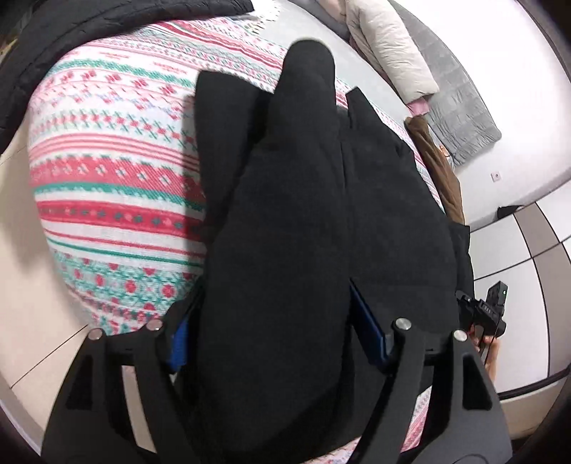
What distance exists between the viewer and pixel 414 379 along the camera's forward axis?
0.140ft

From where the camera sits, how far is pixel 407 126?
661 millimetres

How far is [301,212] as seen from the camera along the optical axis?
100mm

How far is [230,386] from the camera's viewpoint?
0.06m

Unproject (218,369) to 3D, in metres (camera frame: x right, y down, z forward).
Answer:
(-0.023, 0.054, 0.068)

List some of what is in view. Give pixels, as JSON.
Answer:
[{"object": "black garment", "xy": [321, 199]}]

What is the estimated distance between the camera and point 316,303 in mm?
86

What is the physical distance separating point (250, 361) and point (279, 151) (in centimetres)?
10.2

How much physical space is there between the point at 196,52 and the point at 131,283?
0.838ft

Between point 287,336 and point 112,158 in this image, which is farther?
point 112,158

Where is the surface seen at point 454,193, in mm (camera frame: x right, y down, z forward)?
(661, -127, 620)

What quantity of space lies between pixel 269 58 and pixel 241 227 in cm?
31.9

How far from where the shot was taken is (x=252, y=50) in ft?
0.84

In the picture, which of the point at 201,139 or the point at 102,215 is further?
the point at 201,139

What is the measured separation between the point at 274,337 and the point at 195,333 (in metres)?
0.03

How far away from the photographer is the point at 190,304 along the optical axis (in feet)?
0.28

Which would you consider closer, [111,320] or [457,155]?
[111,320]

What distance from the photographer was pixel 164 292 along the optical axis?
10.3 cm
